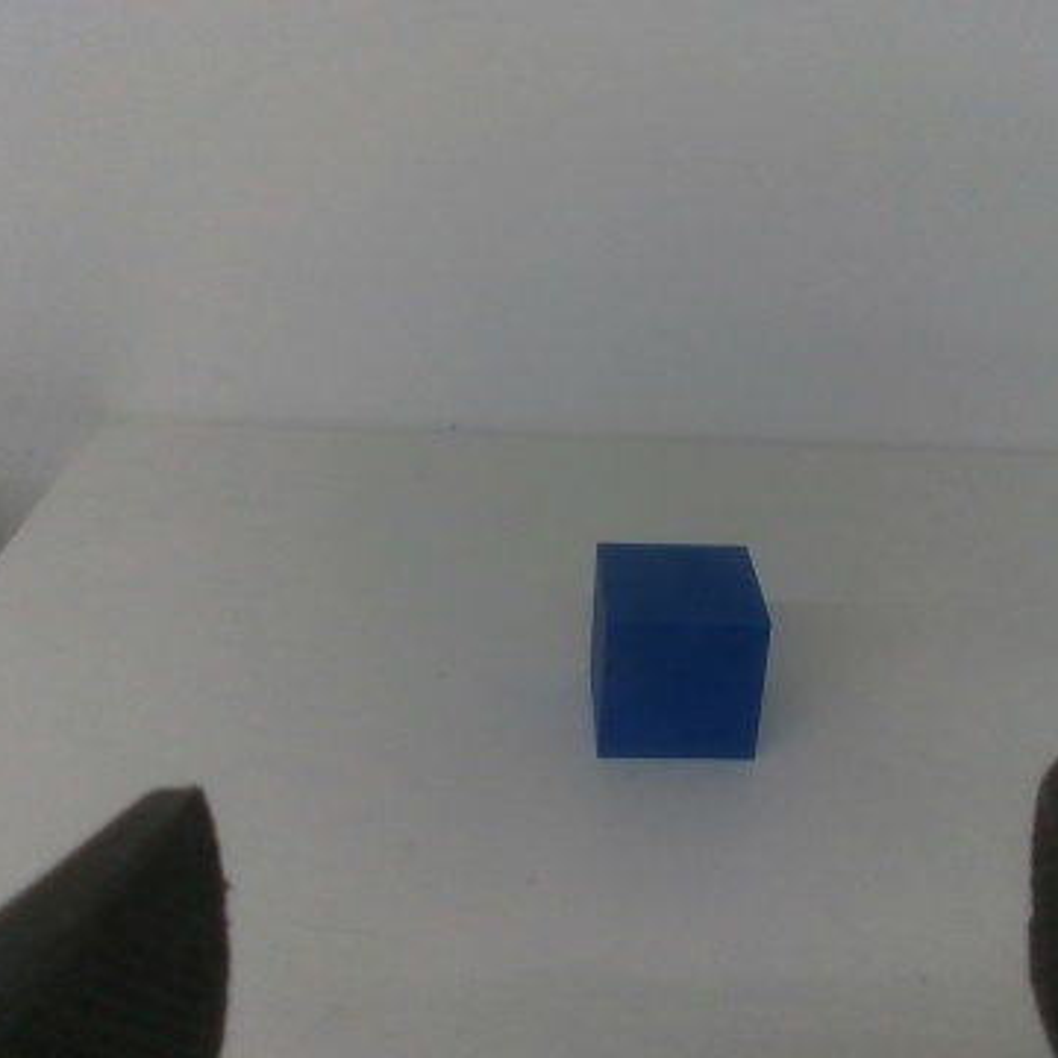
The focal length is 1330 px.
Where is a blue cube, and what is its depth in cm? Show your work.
Pixel: (680, 648)
Edges: (680, 545), (680, 759)
Apparent size = 759 − 545 = 214 px
Real size ≈ 6.8 cm
Depth = focal length × real size / apparent size = 1330 × 6.8 / 214 = 42.3 cm
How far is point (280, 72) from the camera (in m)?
0.554
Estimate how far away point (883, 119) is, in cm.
56.9
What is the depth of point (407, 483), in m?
0.582
